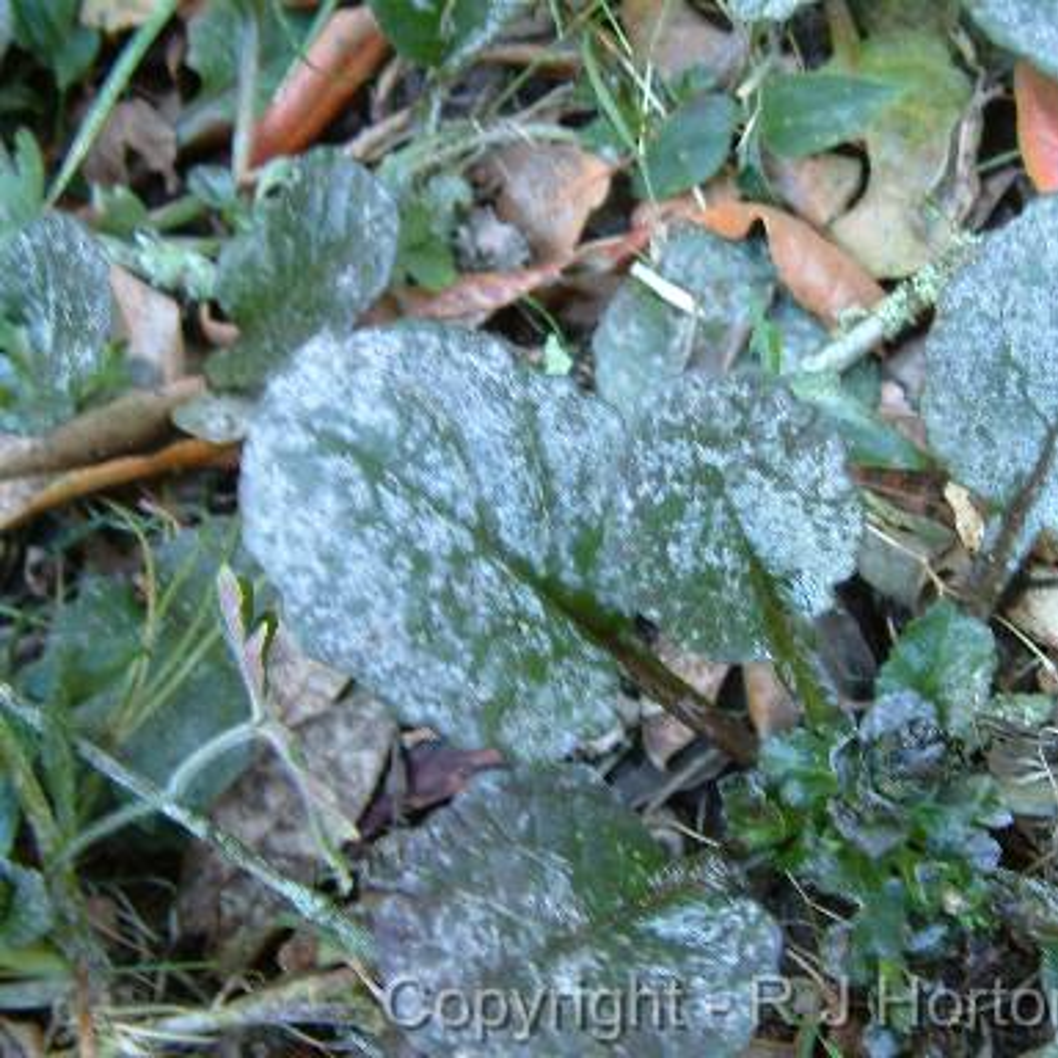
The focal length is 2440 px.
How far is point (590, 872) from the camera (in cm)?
31.3
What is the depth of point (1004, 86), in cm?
37.3
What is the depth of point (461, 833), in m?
0.308
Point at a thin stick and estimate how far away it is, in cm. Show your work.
Location: (891, 312)
Endpoints: (800, 373), (973, 246)
Apparent size = √((973 - 800)² + (373 - 246)²) = 215 px
Actual size ≈ 3.2 cm
Depth = focal length · actual size / apparent size = 2440 · 3.2 / 215 = 36.3 cm
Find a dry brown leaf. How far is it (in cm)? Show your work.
Location: (279, 803)
Endpoints: (213, 938), (345, 679)
Apparent size = √((345 - 213)² + (938 - 679)²) = 291 px
Actual size ≈ 4.2 cm
Depth = focal length · actual size / apparent size = 2440 · 4.2 / 291 = 35.2 cm
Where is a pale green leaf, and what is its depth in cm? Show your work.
Location: (439, 530)
Endpoints: (323, 337), (566, 750)
Apparent size = √((566 - 323)² + (750 - 337)²) = 479 px
Actual size ≈ 6.1 cm
Depth = focal length · actual size / apparent size = 2440 · 6.1 / 479 = 31.1 cm
